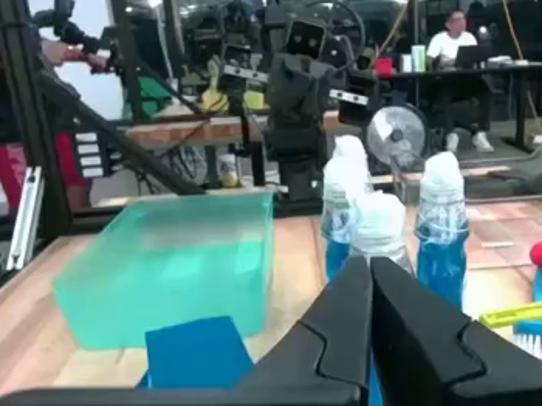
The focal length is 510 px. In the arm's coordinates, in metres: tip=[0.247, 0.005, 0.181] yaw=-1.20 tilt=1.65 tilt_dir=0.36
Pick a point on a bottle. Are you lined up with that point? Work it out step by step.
Bottle: at (442, 219)
Where the gripper would land if lowered straight down: below the picture
Gap right in the picture ≈ 0.060 m
Gap up in the picture ≈ 0.235 m
Picture right, in the arm's axes = (cos(yaw), sin(yaw)) = (cos(-1.20), sin(-1.20)) = (0.362, -0.932)
Picture up, in the arm's axes = (-sin(yaw), cos(yaw)) = (0.932, 0.362)
Move = gap right × picture right + gap up × picture up = 0.060 × (0.362, -0.932) + 0.235 × (0.932, 0.362) = (0.241, 0.029) m
New position = tip + move = (0.247, 0.005) + (0.241, 0.029) = (0.488, 0.034) m
Length of the move = √(0.241² + 0.029²) = 0.243 m
Lined up (within 0.02 m)? 0.243 ≥ 0.02, so no
